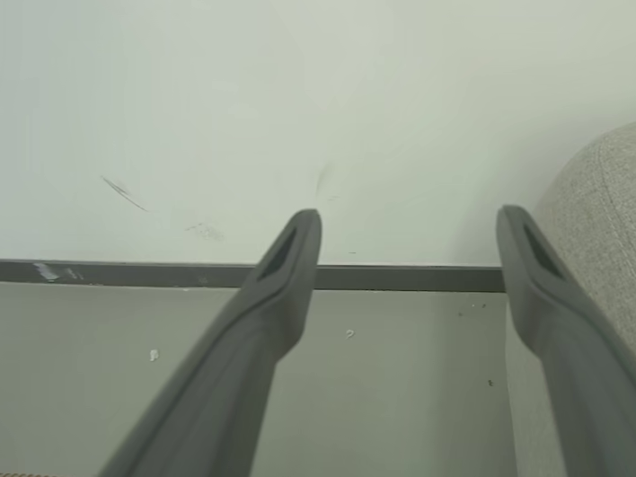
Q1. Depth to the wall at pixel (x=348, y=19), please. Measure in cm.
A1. From the lens, the wall at pixel (x=348, y=19) is about 35.6 cm away.

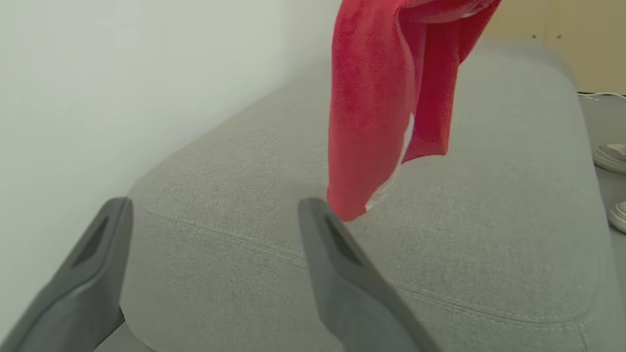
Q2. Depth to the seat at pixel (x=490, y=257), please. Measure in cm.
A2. From the lens, the seat at pixel (x=490, y=257) is about 38.5 cm away.

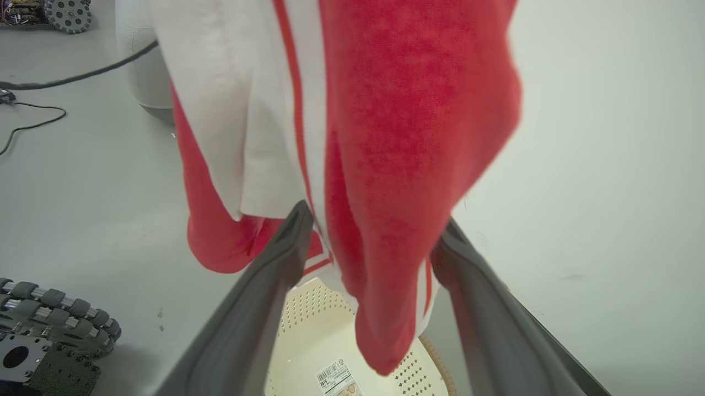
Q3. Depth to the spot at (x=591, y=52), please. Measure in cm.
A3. From the lens, the spot at (x=591, y=52) is about 38.7 cm away.

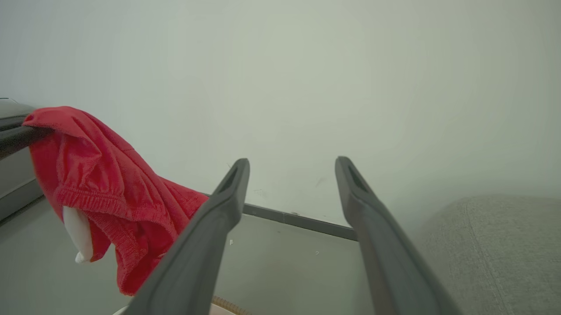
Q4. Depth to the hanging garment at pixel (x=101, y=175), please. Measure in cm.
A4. From the lens, the hanging garment at pixel (x=101, y=175) is about 19.2 cm away.

